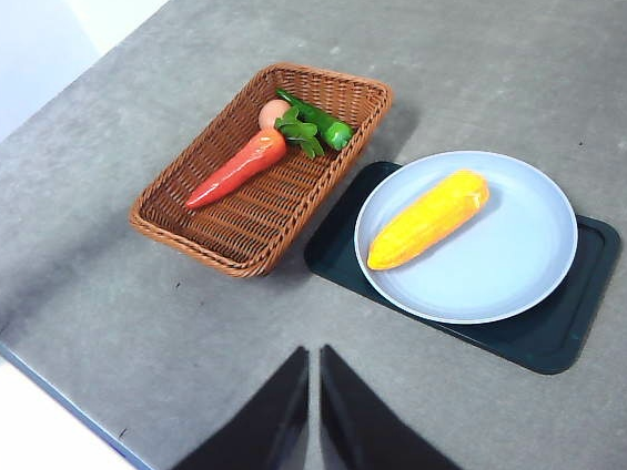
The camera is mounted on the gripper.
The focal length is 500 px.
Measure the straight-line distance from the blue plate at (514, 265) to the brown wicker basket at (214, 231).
Around 12.4 in
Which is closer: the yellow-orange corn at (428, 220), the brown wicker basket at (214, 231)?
The yellow-orange corn
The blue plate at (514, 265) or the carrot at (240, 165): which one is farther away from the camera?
The carrot
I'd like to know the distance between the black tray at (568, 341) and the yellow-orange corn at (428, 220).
Around 6.0 in
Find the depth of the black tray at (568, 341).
Around 15.9 in
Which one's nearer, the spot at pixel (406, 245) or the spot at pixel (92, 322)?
The spot at pixel (406, 245)
